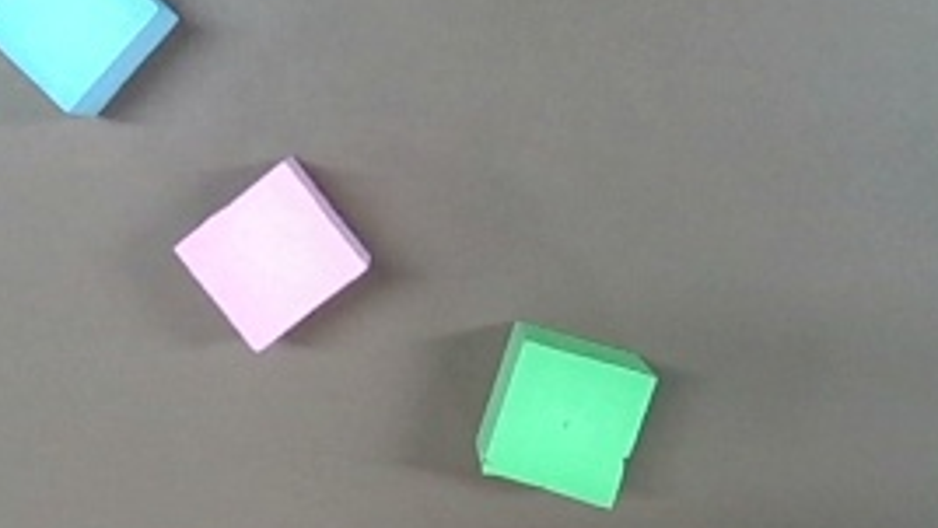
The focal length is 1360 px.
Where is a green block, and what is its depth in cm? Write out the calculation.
Location: (565, 410)
Edge pixels: (490, 393), (635, 435)
Size in the image = sqrt((635 - 490)^2 + (435 - 393)^2) = 151 px
Physical size ≈ 6.5 cm
Distance = focal length * physical size / size in the image = 1360 * 6.5 / 151 = 58.5 cm
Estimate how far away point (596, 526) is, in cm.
65.8
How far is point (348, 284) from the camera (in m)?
0.648
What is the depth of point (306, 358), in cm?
65.6
